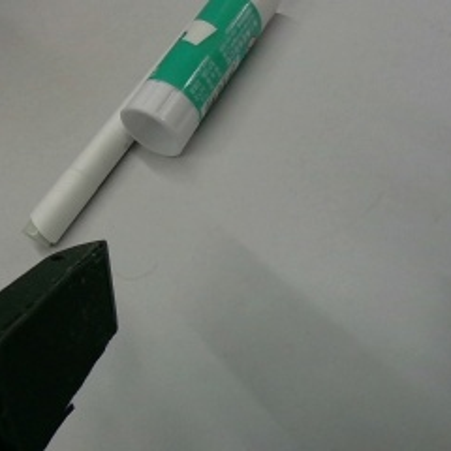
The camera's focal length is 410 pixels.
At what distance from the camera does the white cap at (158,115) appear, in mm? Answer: Approximately 142 mm.
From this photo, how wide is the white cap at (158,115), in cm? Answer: It's about 2.4 cm across.
